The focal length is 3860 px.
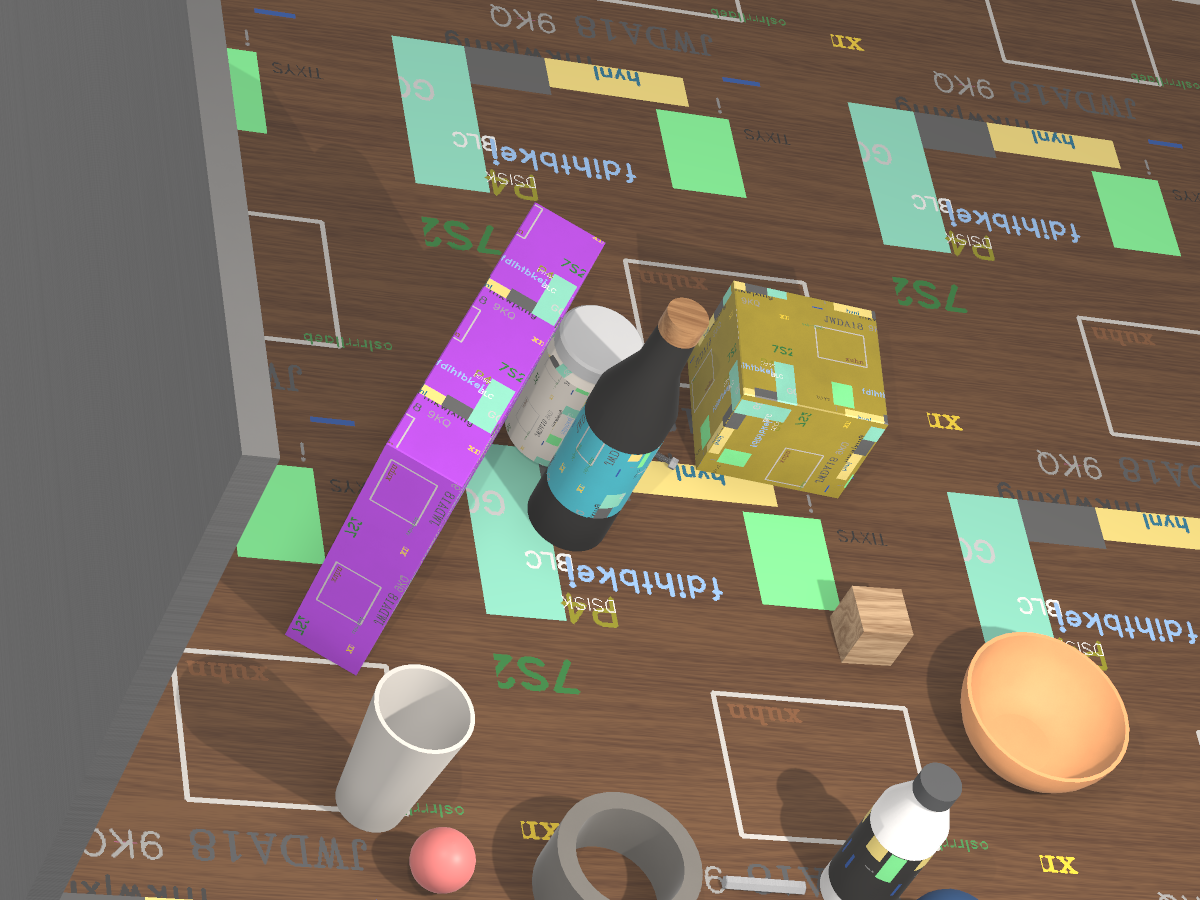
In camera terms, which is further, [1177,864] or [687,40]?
[687,40]

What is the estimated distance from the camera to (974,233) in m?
3.07

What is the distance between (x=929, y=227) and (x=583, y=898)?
79.4 cm

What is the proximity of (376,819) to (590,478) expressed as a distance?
12.08 inches

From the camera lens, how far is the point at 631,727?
2639mm

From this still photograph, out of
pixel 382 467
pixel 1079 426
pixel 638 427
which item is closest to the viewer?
pixel 382 467

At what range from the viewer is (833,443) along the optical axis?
278.9cm

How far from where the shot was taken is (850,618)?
273.7cm

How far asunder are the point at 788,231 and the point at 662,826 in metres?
0.63

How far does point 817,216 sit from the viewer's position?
3.02m

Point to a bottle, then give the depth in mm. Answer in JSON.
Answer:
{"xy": [894, 838], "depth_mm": 2535}

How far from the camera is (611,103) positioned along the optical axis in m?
3.01

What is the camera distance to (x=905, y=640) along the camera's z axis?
2736mm

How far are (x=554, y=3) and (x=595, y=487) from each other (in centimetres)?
55.1

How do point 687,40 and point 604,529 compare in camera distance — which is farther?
point 687,40

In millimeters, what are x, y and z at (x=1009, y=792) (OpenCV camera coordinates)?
(290, 242, 2728)

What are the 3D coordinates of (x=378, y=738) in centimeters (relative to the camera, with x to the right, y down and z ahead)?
(-14.0, 18.2, 243.1)

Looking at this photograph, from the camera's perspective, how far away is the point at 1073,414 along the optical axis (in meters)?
2.99
